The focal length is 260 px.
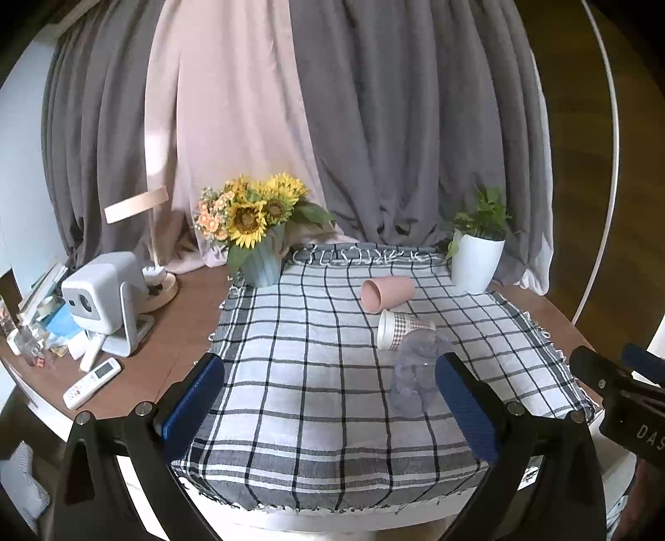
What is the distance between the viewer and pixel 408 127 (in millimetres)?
565

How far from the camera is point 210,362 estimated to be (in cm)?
9.4

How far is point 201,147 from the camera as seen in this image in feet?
1.792

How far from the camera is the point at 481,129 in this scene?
0.490 meters

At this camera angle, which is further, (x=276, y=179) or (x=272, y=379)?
(x=276, y=179)

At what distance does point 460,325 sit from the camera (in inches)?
19.22

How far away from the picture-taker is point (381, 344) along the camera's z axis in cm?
41.1

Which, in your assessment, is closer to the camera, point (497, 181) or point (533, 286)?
point (497, 181)

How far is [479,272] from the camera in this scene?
56.4 cm

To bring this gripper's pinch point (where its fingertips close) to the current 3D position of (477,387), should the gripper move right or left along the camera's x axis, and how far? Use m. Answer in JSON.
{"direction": "right", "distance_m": 0.054}

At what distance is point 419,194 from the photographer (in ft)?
2.020

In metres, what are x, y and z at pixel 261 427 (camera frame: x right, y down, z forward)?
(-0.094, 0.200, 0.304)

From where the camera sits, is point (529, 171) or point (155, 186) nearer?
point (529, 171)

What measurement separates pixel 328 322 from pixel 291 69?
681 mm

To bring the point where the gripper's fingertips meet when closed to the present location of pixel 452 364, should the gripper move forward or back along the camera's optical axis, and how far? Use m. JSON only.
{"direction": "back", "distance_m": 0.037}

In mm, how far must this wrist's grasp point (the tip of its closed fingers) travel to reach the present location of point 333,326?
375

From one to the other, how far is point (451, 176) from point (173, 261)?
91.3 cm

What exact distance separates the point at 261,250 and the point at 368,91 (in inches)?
19.00

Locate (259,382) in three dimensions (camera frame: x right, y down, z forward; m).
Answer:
(-0.111, 0.159, 0.376)

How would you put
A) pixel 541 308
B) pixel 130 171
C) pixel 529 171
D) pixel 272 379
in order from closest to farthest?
pixel 272 379 < pixel 529 171 < pixel 541 308 < pixel 130 171

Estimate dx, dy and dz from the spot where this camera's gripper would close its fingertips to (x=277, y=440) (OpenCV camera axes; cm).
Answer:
(-6.9, 17.4, 15.7)

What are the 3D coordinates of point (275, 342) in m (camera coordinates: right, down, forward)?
(-0.099, 0.110, 0.456)

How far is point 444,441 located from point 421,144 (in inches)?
24.88

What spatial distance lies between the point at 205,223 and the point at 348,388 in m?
0.405

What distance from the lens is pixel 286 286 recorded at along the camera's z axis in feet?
2.098

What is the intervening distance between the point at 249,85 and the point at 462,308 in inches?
30.61

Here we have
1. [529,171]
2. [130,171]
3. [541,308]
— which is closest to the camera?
[529,171]
